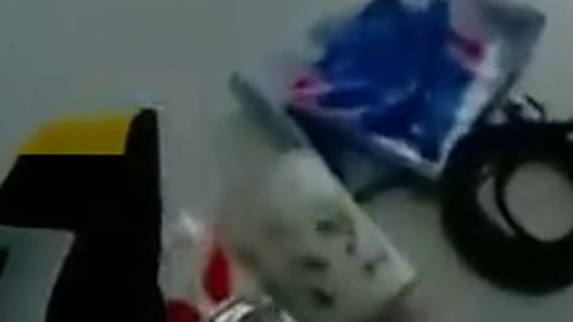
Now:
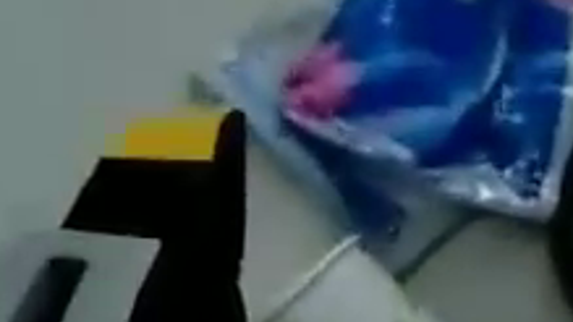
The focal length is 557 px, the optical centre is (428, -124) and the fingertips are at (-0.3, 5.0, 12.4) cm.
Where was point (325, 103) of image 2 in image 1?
[311, 98]
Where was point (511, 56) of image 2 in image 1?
[425, 85]
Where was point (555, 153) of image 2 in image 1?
[447, 143]
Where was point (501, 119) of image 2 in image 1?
[417, 121]
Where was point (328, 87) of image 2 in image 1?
[313, 91]
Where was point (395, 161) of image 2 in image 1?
[349, 124]
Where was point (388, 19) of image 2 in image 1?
[354, 61]
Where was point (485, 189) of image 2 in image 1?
[400, 150]
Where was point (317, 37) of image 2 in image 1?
[309, 65]
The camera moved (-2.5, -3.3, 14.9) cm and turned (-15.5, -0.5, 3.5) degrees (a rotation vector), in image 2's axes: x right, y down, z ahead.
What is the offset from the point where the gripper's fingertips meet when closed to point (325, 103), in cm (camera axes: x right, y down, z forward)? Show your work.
Match in image 1: (311, 98)
Lens distortion: significant, but it mostly cancels in the depth
Without the rotation = (311, 98) rotated by (15.5, 0.5, -3.5) degrees = (332, -57)
Parallax in y = -57 − 103 = -160 px
Pixels from centre = -57 − (-124) = 67 px
Depth = (focal length × move down − pixels from centre × move ahead) ÷ parallax = (557 × (-3.3) − 67 × 14.9) ÷ (-160) = (-1838.1 − 998.3) ÷ (-160) = -2836.4 ÷ (-160) = 17.7 cm
Right of the camera ≈ -3.5 cm
Down from the camera ≈ 7.8 cm
Offset = (right, down, depth) − fingertips = (-3.5, 7.8, 17.7) − (-0.3, 5.0, 12.4) = (-3.2, 2.8, 5.3) cm
If I closed now, would that point be between the fingertips? no
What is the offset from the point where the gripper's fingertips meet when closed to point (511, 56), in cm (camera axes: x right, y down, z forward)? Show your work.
Match in image 1: (425, 85)
Lens distortion: small
Without the rotation = (425, 85) rotated by (15.5, 0.5, -3.5) degrees = (437, -75)
Parallax in y = -75 − 56 = -131 px
Pixels from centre = -75 − (-124) = 49 px
Depth = (focal length × move down − pixels from centre × move ahead) ÷ parallax = (557 × (-3.3) − 49 × 14.9) ÷ (-131) = (-1838.1 − 730.1) ÷ (-131) = -2568.2 ÷ (-131) = 19.6 cm
Right of the camera ≈ 3.1 cm
Down from the camera ≈ 6.6 cm
Offset = (right, down, depth) − fingertips = (3.1, 6.6, 19.6) − (-0.3, 5.0, 12.4) = (3.4, 1.6, 7.2) cm
If I closed now, would that point be between the fingertips? no
